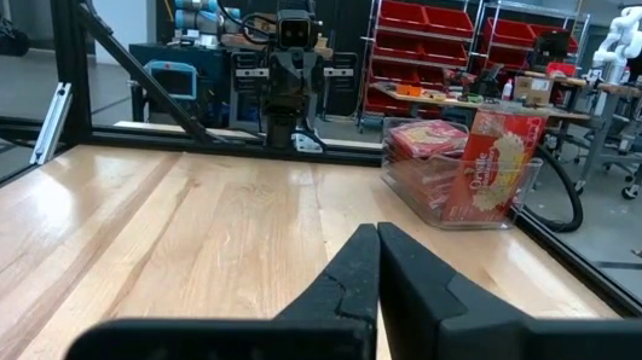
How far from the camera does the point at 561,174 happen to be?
3.088 m

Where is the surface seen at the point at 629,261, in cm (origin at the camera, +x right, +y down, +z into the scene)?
(190.7, 50.6, 234.1)

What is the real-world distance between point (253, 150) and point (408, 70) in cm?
347.6

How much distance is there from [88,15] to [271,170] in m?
0.381

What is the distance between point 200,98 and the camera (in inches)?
109.00

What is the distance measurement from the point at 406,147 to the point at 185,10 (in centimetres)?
254.8

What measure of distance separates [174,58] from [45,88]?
2.155 m

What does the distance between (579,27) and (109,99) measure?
530.8cm

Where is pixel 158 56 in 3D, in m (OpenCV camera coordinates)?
(-1.030, -0.790, 2.518)

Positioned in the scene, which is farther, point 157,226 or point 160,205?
point 160,205

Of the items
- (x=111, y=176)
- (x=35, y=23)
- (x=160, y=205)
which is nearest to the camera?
(x=160, y=205)

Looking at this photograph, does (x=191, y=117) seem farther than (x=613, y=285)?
Yes

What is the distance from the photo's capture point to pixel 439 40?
3914 millimetres

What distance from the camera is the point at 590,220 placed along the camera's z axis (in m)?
2.878

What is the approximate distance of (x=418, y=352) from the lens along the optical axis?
69mm

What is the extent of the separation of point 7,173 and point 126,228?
0.792 feet

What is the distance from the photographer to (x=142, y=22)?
13.950 feet

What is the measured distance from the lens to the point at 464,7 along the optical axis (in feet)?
13.974

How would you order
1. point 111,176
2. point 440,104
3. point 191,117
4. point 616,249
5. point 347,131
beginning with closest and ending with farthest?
1. point 111,176
2. point 191,117
3. point 616,249
4. point 440,104
5. point 347,131

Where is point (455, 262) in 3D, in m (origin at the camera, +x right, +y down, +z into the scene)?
(0.160, 0.098, 0.462)

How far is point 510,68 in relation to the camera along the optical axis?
3.831 m

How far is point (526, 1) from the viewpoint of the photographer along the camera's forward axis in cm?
453.8

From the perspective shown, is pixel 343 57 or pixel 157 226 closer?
pixel 157 226
